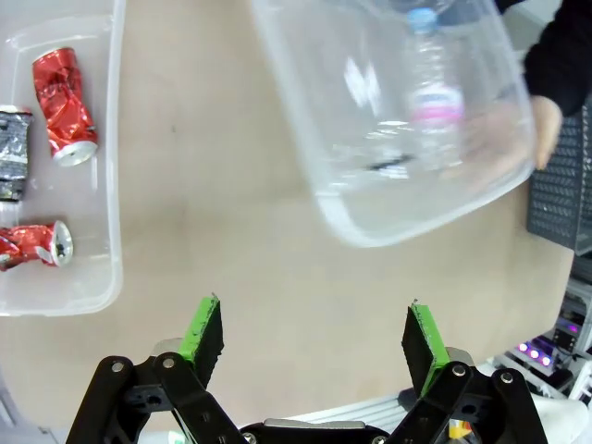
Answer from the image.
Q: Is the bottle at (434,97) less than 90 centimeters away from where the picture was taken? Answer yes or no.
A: Yes
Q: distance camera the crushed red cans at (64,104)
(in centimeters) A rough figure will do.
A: ~27 centimeters
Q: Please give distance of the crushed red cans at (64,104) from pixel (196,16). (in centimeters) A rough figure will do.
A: ~18 centimeters
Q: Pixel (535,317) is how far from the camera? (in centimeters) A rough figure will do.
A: ~63 centimeters
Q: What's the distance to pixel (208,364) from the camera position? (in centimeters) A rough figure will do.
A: ~11 centimeters
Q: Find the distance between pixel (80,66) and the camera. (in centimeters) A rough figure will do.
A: ~29 centimeters
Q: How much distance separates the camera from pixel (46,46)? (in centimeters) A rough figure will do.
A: ~27 centimeters
